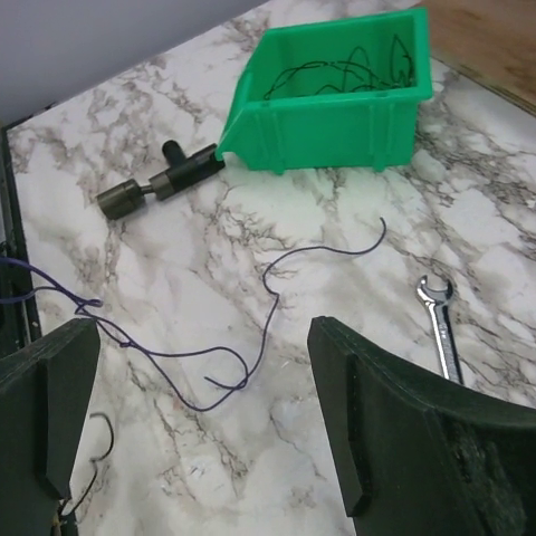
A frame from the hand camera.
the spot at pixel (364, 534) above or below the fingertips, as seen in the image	Below.
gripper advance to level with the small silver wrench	9.9 cm.
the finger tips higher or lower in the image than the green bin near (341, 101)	Lower.
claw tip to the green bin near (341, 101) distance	25.4 cm.
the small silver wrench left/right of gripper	Right.
